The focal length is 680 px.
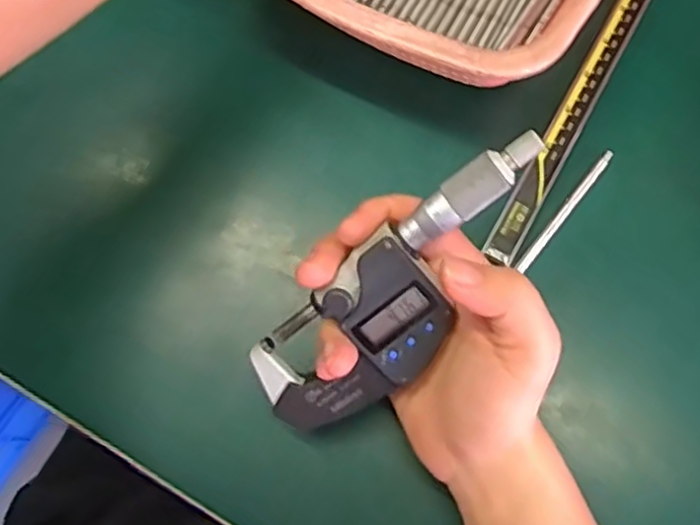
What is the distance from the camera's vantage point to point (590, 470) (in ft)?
1.070

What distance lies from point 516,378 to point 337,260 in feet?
0.283

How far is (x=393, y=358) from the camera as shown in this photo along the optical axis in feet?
0.954

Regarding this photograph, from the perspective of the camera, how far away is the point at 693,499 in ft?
1.117

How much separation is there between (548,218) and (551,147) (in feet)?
0.131

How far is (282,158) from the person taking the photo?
40.1 centimetres

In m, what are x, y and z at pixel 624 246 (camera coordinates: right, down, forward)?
(0.146, -0.009, 0.349)

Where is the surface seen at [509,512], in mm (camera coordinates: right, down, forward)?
(64, 95, 277)

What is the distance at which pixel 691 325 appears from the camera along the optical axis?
1.113ft

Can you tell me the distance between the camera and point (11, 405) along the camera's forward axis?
96.8 cm

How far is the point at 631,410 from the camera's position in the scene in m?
0.334

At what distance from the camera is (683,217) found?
34.9 cm

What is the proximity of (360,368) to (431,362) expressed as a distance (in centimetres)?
3.1

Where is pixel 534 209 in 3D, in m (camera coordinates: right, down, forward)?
(0.098, -0.028, 0.350)

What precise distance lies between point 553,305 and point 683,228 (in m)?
0.084

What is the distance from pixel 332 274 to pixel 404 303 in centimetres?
3.2

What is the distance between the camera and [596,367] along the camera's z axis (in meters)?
0.338
